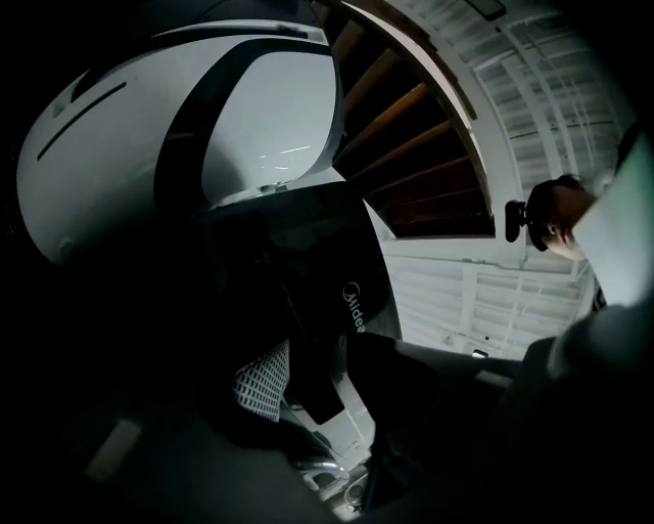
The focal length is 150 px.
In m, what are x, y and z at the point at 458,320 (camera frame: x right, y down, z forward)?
(1.977, 0.882, 1.715)

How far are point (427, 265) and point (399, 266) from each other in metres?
0.56

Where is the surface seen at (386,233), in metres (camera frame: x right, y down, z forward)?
(0.940, -0.378, 2.111)

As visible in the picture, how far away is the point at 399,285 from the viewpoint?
102.86 inches

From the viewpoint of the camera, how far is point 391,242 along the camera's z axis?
205.9 centimetres

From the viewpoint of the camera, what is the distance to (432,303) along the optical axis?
2.07 metres

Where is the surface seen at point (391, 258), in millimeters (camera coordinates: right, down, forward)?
(1063, -24, 2212)

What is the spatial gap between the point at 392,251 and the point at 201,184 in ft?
7.47

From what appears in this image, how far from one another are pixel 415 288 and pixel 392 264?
21.73 inches

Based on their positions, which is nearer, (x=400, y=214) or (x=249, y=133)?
(x=249, y=133)

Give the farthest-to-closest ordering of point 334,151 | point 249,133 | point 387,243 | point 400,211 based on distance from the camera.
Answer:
1. point 387,243
2. point 400,211
3. point 334,151
4. point 249,133

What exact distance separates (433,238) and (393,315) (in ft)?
5.98

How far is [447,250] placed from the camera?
138.4cm

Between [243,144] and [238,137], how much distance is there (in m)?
0.02

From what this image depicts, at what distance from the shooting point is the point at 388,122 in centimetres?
90.2

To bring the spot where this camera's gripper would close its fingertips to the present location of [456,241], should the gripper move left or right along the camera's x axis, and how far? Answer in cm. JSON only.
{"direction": "right", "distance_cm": 133.6}

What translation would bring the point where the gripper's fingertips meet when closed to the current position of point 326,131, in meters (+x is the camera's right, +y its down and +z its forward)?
(0.003, -0.351, 0.186)

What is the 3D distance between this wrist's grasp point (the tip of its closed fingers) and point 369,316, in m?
0.03

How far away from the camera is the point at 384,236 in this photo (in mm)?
2116

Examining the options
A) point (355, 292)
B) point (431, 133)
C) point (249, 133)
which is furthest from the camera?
point (431, 133)

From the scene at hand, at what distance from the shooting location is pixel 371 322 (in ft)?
0.39

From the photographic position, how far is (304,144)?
0.30 m

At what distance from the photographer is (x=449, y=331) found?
1910 mm

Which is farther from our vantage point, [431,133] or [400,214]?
[400,214]

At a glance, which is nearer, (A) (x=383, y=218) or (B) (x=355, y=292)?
(B) (x=355, y=292)

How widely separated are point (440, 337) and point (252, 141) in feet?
10.62
